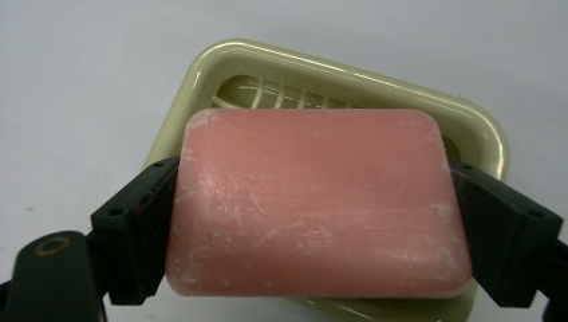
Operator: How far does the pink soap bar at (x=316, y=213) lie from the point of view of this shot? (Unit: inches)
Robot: Somewhere near 2.8 inches.
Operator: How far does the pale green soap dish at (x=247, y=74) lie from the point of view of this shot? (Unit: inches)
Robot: Somewhere near 5.0 inches.
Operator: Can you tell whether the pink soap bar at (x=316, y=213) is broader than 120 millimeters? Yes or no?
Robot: No
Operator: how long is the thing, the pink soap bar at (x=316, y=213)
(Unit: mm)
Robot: I'd put the pink soap bar at (x=316, y=213) at 71 millimeters.
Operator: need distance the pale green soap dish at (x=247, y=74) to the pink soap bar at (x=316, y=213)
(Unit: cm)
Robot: The distance is about 7.9 centimeters.
